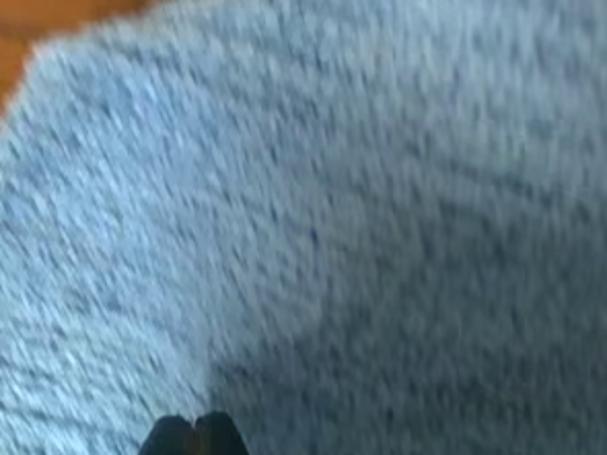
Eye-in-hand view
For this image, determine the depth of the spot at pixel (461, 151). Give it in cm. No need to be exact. Somewhere near 11 centimetres.
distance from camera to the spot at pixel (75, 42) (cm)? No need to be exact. About 12 centimetres from the camera.
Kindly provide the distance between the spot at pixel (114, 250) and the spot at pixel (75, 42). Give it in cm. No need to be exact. That's roughly 4 centimetres.
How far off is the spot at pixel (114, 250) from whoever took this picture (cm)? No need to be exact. 11 centimetres from the camera.
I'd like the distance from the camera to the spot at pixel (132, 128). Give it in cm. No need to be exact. It's about 12 centimetres away.
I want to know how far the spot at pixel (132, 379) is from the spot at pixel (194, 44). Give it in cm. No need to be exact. That's roughly 6 centimetres.
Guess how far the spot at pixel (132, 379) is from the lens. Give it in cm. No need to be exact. The camera is 11 centimetres from the spot at pixel (132, 379).
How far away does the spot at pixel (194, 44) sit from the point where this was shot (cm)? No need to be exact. The camera is 12 centimetres from the spot at pixel (194, 44).
